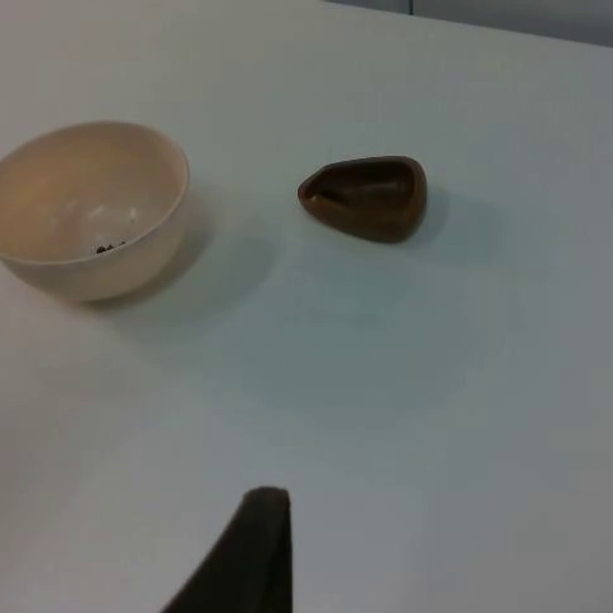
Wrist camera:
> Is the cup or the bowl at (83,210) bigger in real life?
The bowl
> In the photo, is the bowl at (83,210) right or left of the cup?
Left
